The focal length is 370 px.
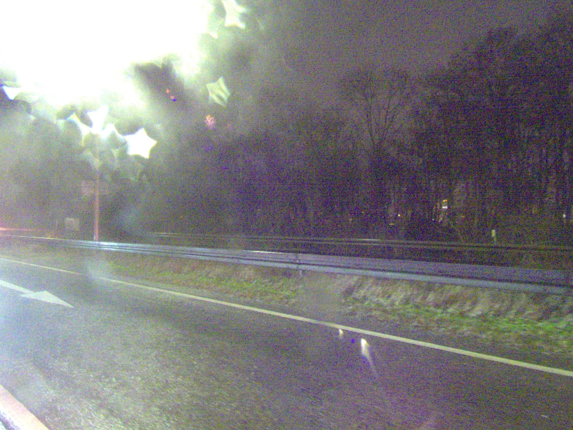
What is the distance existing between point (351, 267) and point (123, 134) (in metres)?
46.8

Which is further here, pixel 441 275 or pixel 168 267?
pixel 168 267

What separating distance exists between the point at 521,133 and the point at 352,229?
1398cm

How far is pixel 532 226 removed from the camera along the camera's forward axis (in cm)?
1670

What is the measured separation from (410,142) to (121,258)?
50.6m

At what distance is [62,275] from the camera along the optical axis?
9.44m

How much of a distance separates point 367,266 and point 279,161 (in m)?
19.1

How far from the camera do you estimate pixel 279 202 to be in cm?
2508

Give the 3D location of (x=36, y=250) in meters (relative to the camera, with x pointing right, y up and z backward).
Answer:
(-10.64, -1.47, -15.09)

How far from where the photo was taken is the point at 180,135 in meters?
38.2

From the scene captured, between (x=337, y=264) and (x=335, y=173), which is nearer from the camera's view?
(x=337, y=264)

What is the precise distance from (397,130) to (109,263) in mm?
37070

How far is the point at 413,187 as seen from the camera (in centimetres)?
3799

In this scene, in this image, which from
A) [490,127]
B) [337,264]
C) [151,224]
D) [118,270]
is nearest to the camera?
[337,264]

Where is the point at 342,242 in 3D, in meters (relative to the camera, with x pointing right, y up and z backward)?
(2.62, -1.27, -17.87)

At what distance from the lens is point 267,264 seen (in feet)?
25.1

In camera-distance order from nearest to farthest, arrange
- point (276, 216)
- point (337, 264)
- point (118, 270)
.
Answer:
point (337, 264) < point (118, 270) < point (276, 216)

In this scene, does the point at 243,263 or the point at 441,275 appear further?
the point at 243,263

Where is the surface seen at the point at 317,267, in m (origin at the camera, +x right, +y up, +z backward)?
(0.56, -0.94, -6.92)

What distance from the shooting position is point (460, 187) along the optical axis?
27440 mm

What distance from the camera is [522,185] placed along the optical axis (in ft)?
86.3

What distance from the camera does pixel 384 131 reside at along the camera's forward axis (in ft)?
138

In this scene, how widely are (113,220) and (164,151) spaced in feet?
47.9
